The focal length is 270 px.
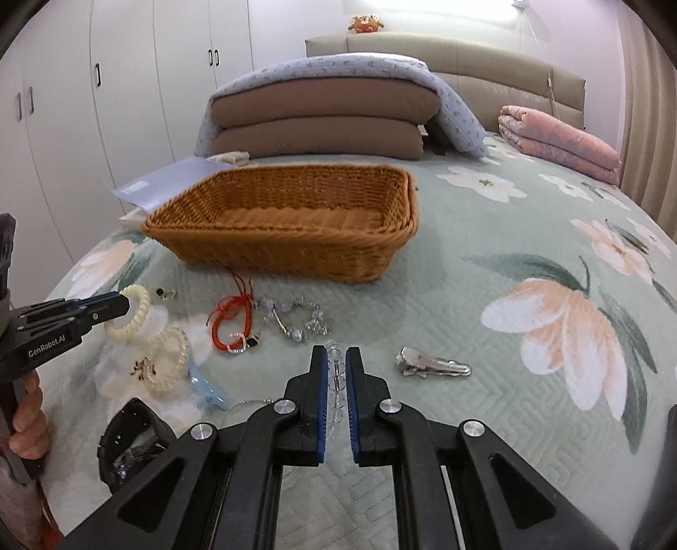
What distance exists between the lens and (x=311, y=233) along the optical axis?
0.19m

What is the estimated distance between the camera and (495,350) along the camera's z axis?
174 mm

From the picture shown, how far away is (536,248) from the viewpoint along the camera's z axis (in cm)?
28.2

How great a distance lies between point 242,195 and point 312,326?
25.8 centimetres

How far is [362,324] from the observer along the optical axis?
0.676 ft

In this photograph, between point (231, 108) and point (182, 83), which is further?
point (182, 83)

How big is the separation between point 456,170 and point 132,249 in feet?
2.16

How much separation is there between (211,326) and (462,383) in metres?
0.20

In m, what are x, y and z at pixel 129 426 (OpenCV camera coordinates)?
(-0.143, 0.102, 0.120)

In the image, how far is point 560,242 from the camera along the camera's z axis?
29.6cm

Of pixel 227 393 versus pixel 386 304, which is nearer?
pixel 227 393

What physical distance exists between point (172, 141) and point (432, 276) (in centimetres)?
153.3

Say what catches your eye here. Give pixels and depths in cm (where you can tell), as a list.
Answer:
- red cord bracelet (233, 318)
- clear bead bracelet (336, 375)
- pale coil tie (165, 358)
- blue charm (209, 388): 15.3 cm
- silver chain bracelet (297, 323)
- black watch (130, 441): 11.7 cm

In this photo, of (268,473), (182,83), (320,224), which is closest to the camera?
(268,473)

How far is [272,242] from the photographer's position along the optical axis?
204 mm

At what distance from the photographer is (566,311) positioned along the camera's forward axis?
0.638 feet

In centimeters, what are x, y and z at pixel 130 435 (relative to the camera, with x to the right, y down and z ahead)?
(-14.3, 10.9, 11.9)

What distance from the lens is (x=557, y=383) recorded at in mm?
141
